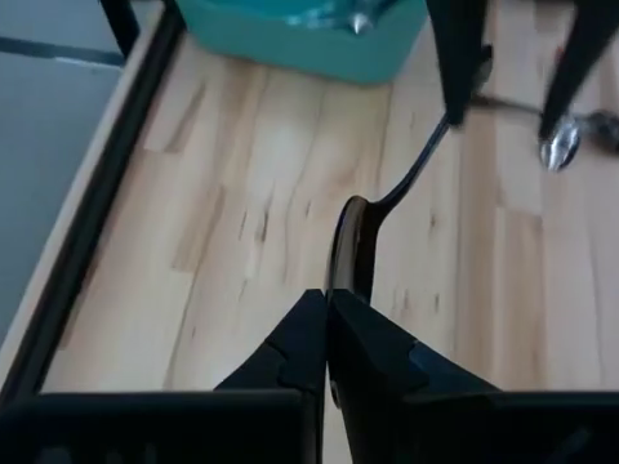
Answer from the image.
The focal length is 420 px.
Question: between the surface at (x=249, y=263) and the surface at (x=332, y=101) which is further from camera
Answer: surface at (x=332, y=101)

Question: Can you measure the surface at (x=99, y=41) to the surface at (x=332, y=101), in cm?
Answer: 148.4

Question: Does the surface at (x=146, y=409) lie beyond 5 cm of the camera?
Answer: No.

Question: So how far away from us is the surface at (x=143, y=135) in this picture, in cm?
Answer: 41.9

Question: How far is the surface at (x=491, y=378) from where the picture was taken, in cm?
Answer: 34.6

Question: From the camera, how far is the surface at (x=481, y=187), in cm?
Answer: 41.4

